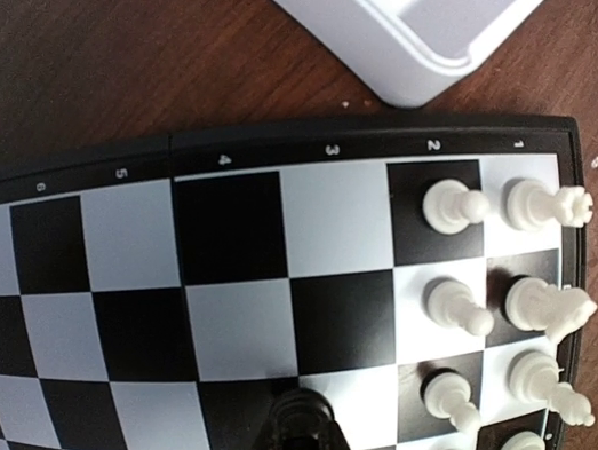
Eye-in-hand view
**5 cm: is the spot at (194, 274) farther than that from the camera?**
yep

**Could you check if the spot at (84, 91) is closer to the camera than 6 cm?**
nope

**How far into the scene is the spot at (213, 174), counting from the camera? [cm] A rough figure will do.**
11 cm

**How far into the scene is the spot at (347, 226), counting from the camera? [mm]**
112 mm

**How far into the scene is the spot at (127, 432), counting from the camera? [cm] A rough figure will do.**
11 cm

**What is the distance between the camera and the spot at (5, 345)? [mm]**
111 mm

